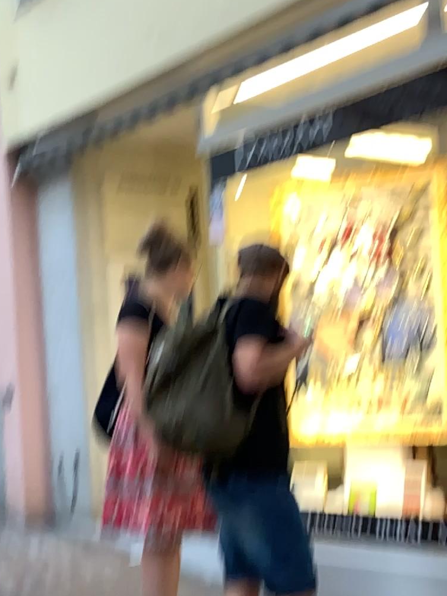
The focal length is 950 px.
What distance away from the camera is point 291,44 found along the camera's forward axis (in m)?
4.10

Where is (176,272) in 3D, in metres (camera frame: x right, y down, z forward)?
(-0.19, -0.10, 3.85)

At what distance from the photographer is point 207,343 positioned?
3076mm

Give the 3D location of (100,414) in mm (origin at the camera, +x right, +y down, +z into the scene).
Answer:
(-484, 459, 3733)

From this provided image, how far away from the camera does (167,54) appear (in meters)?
4.73

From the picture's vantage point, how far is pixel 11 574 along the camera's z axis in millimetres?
4346

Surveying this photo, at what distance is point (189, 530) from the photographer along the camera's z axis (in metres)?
3.71

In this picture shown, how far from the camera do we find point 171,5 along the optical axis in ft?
15.4

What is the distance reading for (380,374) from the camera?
479 centimetres

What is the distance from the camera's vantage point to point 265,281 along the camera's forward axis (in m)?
3.11

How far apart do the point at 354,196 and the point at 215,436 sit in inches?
85.7

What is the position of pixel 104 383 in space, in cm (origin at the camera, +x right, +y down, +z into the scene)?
(-46, 33, 371)

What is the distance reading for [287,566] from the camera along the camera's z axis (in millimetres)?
3035
